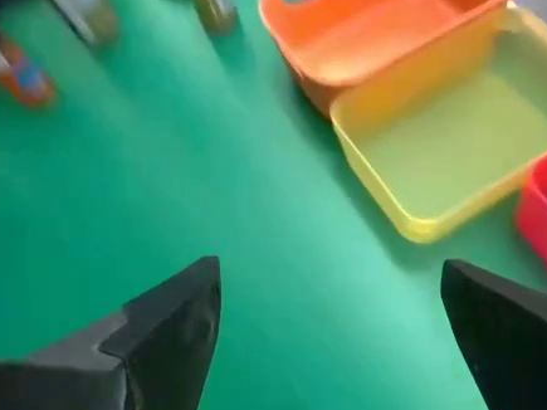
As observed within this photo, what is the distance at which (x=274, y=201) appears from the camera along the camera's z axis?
37.0cm

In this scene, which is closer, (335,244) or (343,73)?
(335,244)

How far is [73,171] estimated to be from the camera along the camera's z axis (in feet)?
1.42

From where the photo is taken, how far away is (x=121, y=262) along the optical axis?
1.236 ft

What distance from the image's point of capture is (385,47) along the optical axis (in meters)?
0.41

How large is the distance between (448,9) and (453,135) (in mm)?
149

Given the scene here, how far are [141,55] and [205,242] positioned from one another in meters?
0.26

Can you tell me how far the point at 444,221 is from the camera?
30.0 centimetres

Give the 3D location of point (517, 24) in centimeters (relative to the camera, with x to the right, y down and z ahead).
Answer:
(20.2, -15.0, 32.3)

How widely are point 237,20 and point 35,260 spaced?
0.34 m

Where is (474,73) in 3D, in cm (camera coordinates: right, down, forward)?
(18.6, -12.2, 36.4)

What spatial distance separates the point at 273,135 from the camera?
1.315ft

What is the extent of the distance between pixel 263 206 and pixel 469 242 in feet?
0.58

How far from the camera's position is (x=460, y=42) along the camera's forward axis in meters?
0.33

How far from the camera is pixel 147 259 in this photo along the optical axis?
37.2 cm

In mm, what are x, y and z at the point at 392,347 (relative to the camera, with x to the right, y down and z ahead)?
(90, 107, 300)

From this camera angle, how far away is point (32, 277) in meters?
0.39

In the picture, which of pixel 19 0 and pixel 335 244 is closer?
pixel 335 244

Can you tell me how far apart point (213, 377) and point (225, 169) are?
7.29 inches

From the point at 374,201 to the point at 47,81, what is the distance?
40.7cm

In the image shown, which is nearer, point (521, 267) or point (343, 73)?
point (521, 267)

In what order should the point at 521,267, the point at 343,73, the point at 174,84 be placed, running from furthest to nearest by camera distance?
the point at 174,84
the point at 343,73
the point at 521,267

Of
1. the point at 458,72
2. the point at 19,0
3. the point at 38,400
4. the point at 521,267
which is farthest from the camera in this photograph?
the point at 19,0
